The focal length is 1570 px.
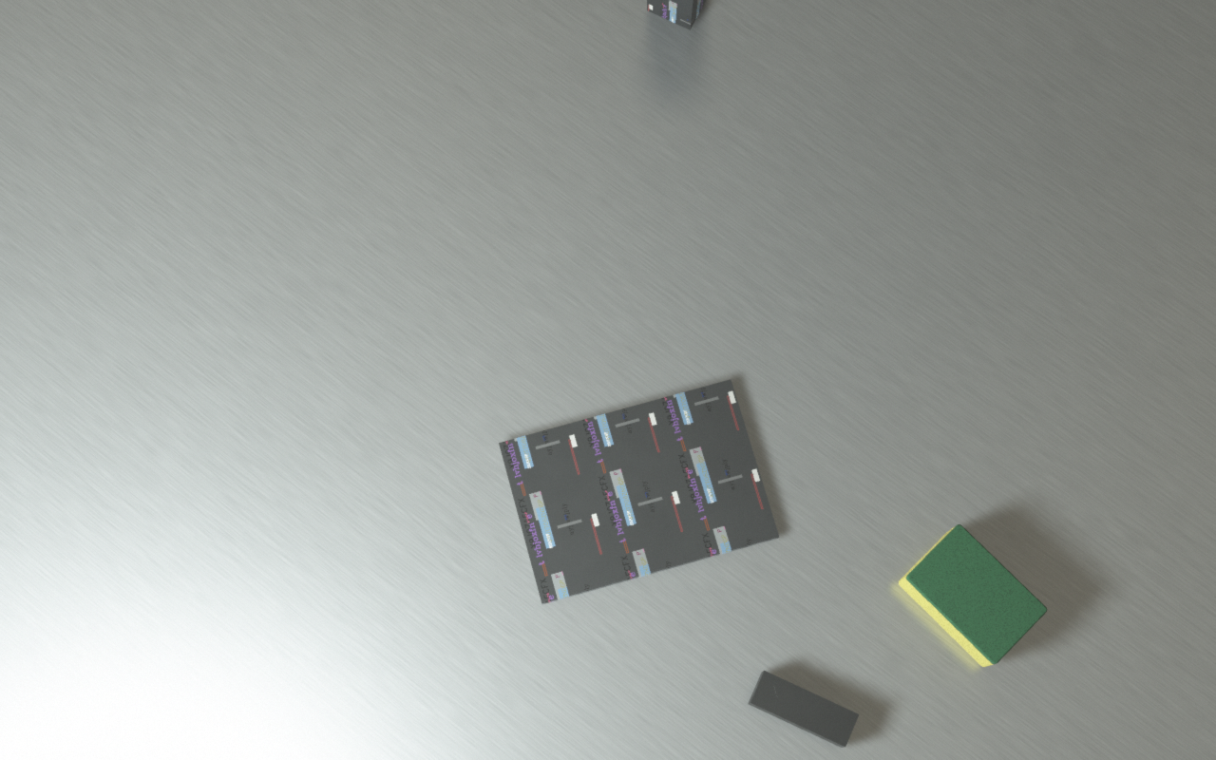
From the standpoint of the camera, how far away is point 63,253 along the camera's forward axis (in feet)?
4.358

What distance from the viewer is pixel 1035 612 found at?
1.211 meters

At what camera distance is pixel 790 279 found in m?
1.319

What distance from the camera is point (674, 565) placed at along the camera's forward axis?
125.4 centimetres

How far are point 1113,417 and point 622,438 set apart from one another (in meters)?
0.403

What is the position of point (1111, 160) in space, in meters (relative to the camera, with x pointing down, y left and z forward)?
(-0.188, -0.430, 1.342)

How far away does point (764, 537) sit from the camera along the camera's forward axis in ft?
4.127

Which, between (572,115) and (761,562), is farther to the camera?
(572,115)

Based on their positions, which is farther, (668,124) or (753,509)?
(668,124)

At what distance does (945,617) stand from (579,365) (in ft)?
1.169

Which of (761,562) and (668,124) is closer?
(761,562)

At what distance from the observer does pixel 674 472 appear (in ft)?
4.169

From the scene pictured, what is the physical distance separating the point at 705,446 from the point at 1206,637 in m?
0.424

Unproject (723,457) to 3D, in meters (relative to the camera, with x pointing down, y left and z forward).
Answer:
(0.063, -0.094, 1.274)

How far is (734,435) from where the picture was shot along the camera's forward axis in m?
1.278

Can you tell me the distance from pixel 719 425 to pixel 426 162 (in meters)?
0.339

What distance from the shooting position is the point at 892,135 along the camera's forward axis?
1349mm
